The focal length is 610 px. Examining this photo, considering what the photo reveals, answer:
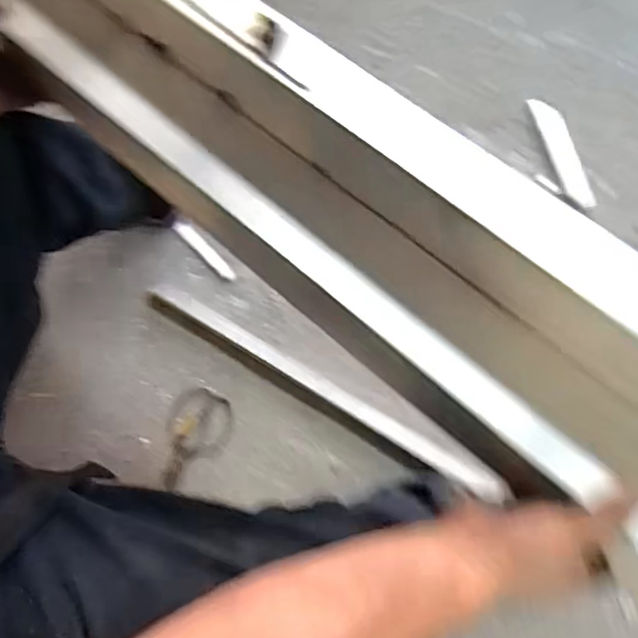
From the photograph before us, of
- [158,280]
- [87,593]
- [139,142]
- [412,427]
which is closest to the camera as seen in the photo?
[87,593]

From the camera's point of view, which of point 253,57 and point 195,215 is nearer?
point 253,57

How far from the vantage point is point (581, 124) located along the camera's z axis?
4.273ft

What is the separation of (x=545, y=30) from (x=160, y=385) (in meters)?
1.14

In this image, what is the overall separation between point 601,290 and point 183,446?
26.42 inches

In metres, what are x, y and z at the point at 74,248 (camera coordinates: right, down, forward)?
(-0.424, -0.121, 1.021)

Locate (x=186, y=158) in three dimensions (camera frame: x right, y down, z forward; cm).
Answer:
(-11.5, -13.9, 52.0)

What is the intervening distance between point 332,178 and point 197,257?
573 mm

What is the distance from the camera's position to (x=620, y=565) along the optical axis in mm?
860

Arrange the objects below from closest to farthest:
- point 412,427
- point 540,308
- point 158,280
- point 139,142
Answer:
point 540,308
point 139,142
point 412,427
point 158,280

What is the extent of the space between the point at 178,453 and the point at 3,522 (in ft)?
1.61

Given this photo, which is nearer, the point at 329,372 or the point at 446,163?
the point at 446,163

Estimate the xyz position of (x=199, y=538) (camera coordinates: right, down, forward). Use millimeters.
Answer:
(-89, 162, 443)

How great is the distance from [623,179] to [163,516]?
45.03 inches

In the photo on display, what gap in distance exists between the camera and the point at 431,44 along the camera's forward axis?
1.40 meters

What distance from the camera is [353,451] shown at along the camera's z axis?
91.6 cm

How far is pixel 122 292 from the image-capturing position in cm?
100.1

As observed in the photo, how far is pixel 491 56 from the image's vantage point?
54.40 inches

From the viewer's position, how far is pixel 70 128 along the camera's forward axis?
75.6 centimetres

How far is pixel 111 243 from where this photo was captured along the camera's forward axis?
1029 mm

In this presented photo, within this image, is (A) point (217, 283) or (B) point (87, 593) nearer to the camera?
(B) point (87, 593)

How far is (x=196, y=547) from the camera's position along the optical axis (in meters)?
0.44

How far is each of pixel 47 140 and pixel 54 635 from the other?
0.55 meters
